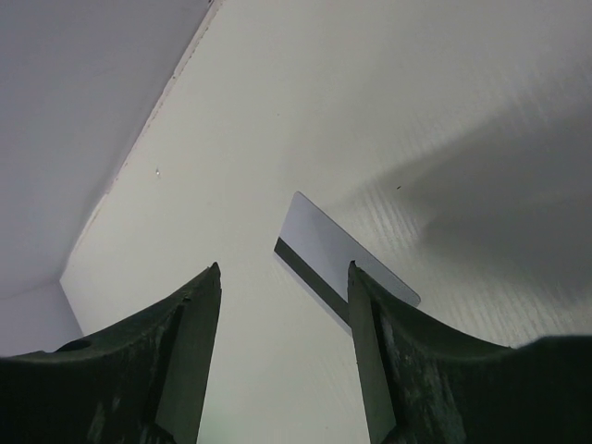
- far object the spot at 376,32 vs the spot at 240,284: The spot at 240,284
- depth at the spot at 497,61: 11.7 cm
- lens-to-spot at 24,314 distance: 85.7 cm
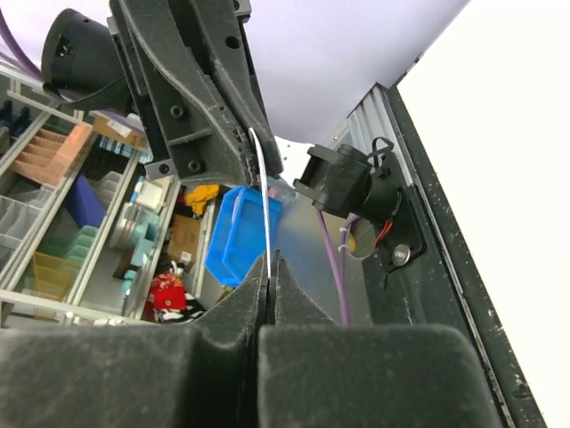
- far object the spot at 203,294 vs the spot at 426,372: The spot at 203,294
- depth at the spot at 7,210: 207.6 cm
- lens-to-spot at 538,99 distance: 36.9 cm
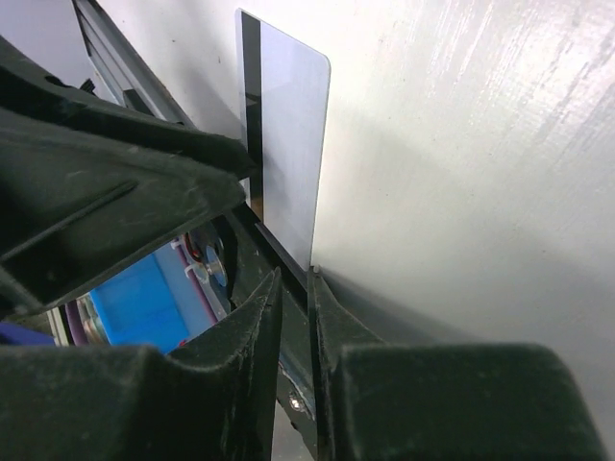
- far object the spot at 338,108 vs the spot at 21,280: The spot at 21,280
- depth at the spot at 247,213: 21.4 cm
- lens-to-spot at 237,444 distance: 6.7 cm
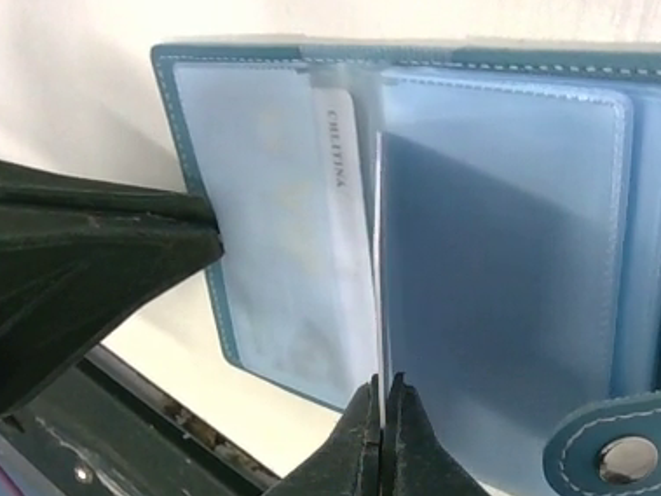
- far object the spot at 391,196 vs the spot at 119,116: The spot at 119,116
- depth at the spot at 239,407: 25.3 cm
- lens-to-spot at 456,474 distance: 9.1 cm
